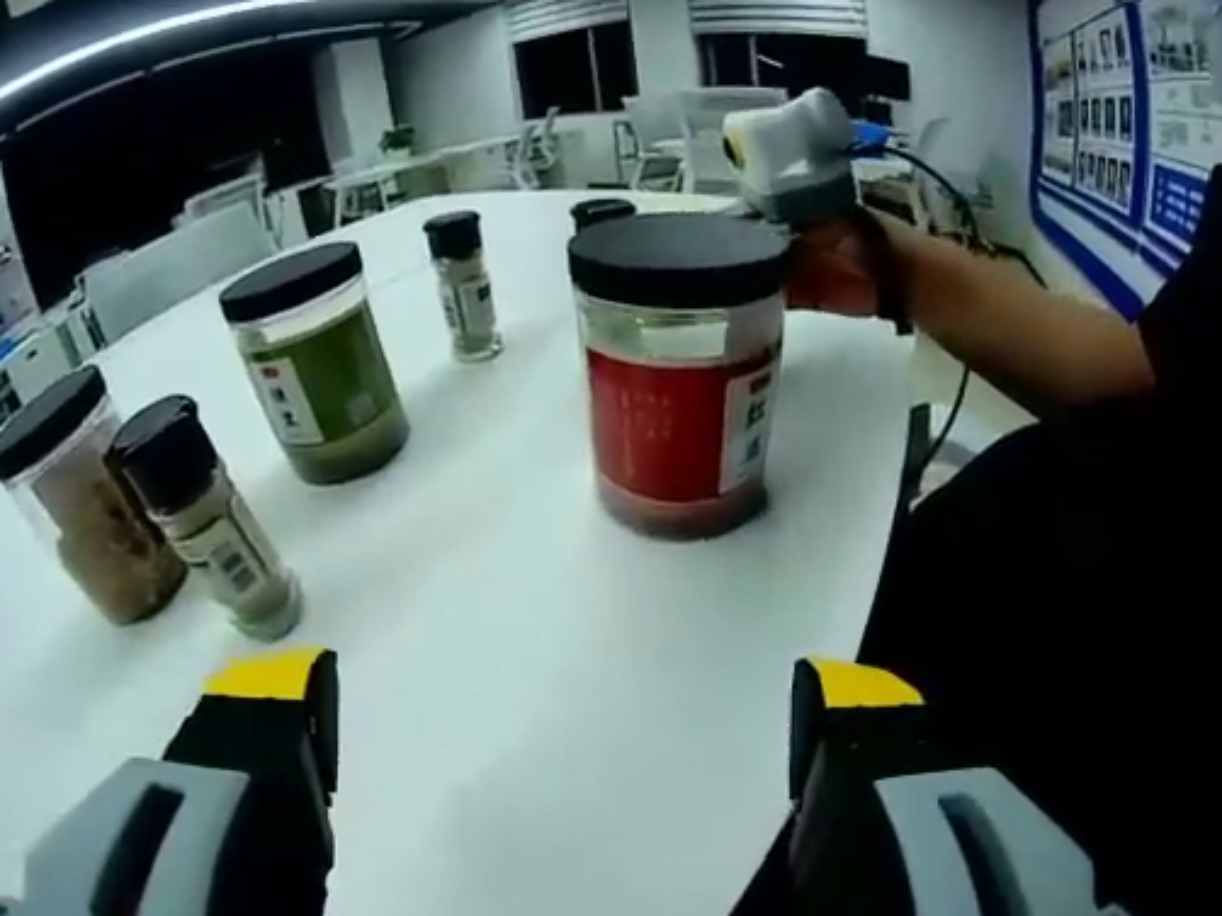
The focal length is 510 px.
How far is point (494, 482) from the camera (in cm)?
26.4
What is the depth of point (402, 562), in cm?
22.4
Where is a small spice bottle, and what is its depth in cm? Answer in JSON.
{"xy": [465, 285], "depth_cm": 34.5}
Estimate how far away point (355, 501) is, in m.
0.263
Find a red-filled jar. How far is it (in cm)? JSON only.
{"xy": [681, 382], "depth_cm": 17.0}
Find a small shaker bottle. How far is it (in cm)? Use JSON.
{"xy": [207, 521], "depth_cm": 15.7}
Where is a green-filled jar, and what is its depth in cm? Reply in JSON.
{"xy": [319, 363], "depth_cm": 23.9}
